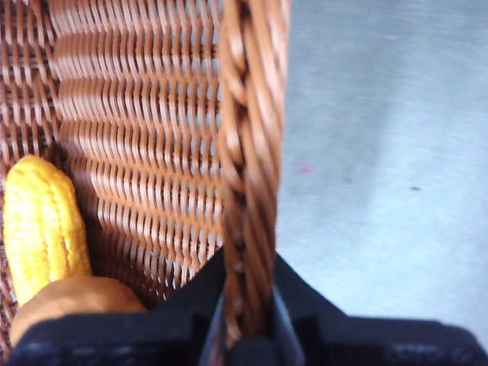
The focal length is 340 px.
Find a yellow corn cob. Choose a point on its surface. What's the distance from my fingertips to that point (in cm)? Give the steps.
Where the fingertips would meet: at (249, 248), depth ≈ 13.4 cm
Yellow corn cob: at (44, 239), depth ≈ 19.1 cm
Forward = object depth - fingertip depth = 19.1 - 13.4 = 5.7 cm
Right of the fingertips ≈ -11.3 cm
Down from the fingertips ≈ 0.6 cm
Distance = √(forward² + right² + down²) = √(5.7² + (-11.3)² + 0.6²) = 12.7 cm
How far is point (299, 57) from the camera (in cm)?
27.3
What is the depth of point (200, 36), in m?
0.160
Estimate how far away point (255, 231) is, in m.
0.089
